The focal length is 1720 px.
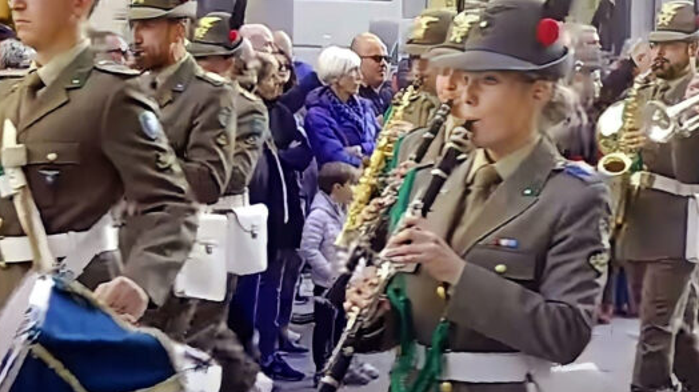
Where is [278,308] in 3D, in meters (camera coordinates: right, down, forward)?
(-0.42, 0.66, 10.03)

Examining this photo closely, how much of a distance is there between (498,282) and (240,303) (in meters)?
4.63

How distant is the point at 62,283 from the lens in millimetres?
4047

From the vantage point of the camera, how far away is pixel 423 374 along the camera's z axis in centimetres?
426

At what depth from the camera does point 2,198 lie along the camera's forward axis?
4.91m

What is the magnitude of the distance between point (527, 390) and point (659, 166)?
4606mm

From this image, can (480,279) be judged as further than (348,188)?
No

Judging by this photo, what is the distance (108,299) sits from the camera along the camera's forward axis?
14.8ft

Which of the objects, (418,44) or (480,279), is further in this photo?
(418,44)

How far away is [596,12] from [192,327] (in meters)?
6.45

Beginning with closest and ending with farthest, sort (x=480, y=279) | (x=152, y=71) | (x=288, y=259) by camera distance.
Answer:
1. (x=480, y=279)
2. (x=152, y=71)
3. (x=288, y=259)

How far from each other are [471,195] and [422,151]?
81cm

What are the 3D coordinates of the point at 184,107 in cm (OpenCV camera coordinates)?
(-70, -38, 736)

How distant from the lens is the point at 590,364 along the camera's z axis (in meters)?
4.41

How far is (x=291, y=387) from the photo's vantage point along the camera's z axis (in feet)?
32.6

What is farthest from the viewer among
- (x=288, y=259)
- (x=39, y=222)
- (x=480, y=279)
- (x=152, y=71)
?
(x=288, y=259)

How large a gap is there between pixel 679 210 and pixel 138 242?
431 cm

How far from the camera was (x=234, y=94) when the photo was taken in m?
7.64

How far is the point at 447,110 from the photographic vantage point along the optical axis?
5.11 metres

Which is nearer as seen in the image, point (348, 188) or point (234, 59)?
point (234, 59)

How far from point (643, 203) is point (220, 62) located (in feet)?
7.33

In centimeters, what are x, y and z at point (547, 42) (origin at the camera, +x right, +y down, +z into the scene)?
(49, -38, 424)

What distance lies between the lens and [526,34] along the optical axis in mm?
4240
